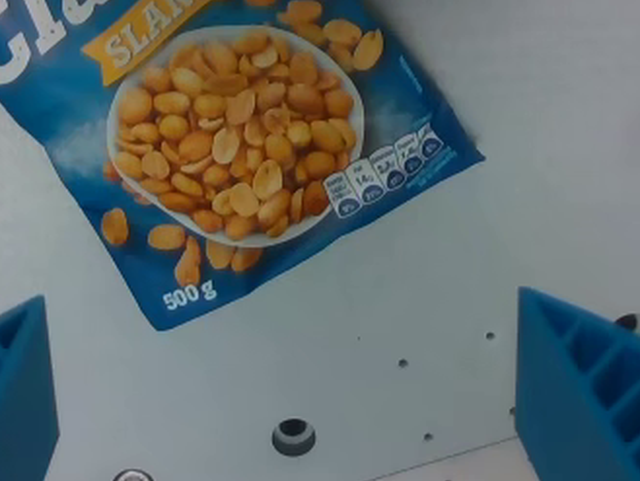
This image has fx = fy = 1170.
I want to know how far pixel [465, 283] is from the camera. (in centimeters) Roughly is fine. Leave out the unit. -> 37
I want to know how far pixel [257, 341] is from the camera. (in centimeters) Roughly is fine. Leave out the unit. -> 37
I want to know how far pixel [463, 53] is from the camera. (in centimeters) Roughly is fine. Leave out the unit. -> 34
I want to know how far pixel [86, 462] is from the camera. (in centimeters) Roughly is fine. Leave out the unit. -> 39
